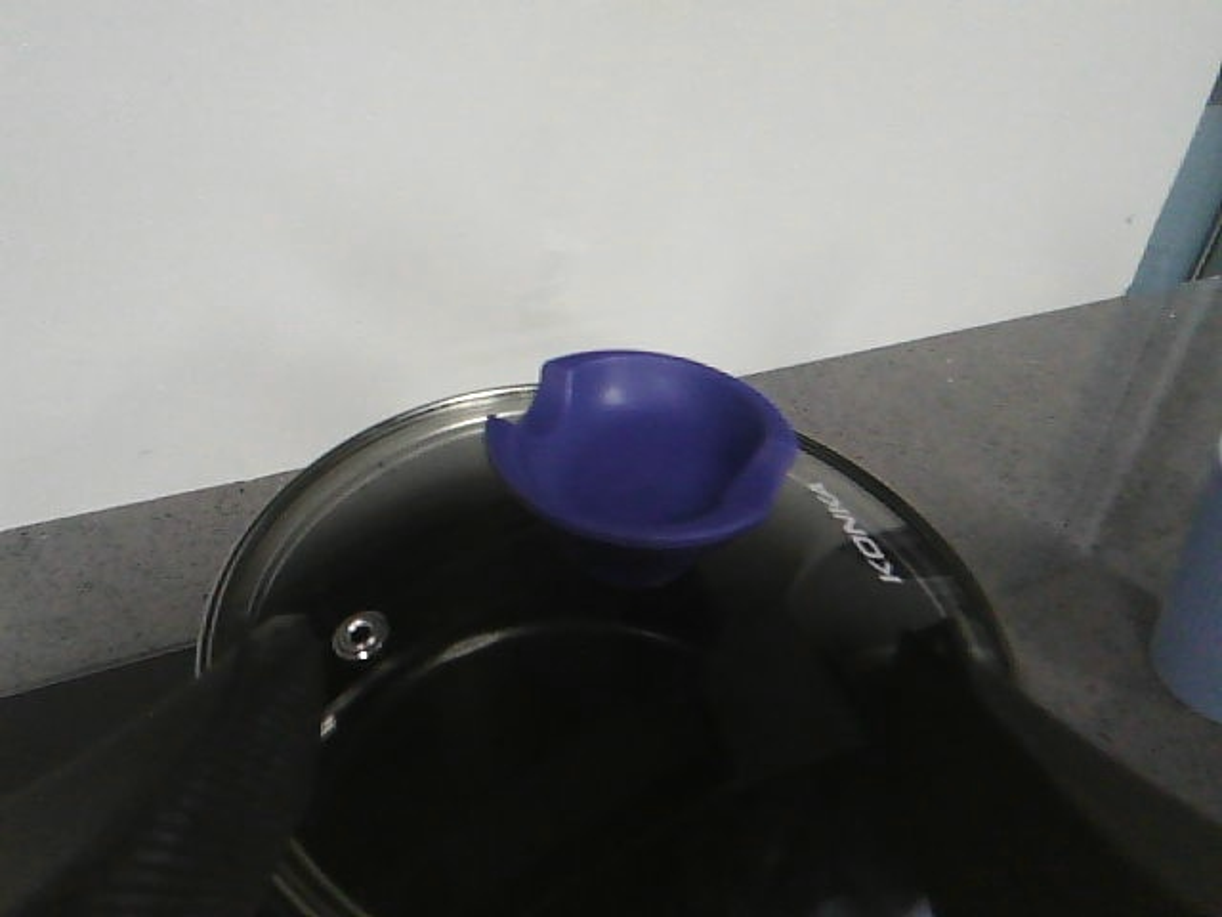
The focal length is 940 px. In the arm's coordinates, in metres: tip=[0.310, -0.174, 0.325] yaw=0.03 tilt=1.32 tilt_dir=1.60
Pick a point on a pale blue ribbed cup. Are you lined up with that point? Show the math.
Pale blue ribbed cup: pixel (1186, 650)
Spot straight below the gripper: (584, 912)
Gap right in the image: about 0.252 m
Gap up in the image: about 0.193 m
Image right, in the arm's axes = (cos(yaw), sin(yaw)) = (cos(0.03), sin(0.03)) = (1.000, 0.030)
Image up, in the arm's axes = (-sin(yaw), cos(yaw)) = (-0.030, 1.000)
Move = gap right * image right + gap up * image up = 0.252 * (1.000, 0.030) + 0.193 * (-0.030, 1.000) = (0.246, 0.201) m
Target = tip + move = (0.310, -0.174) + (0.246, 0.201) = (0.556, 0.027) m
Distance to move = sqrt(0.246^2 + 0.201^2) = 0.318 m
Lined up (within 0.02 m)? 0.318 >= 0.02, so no
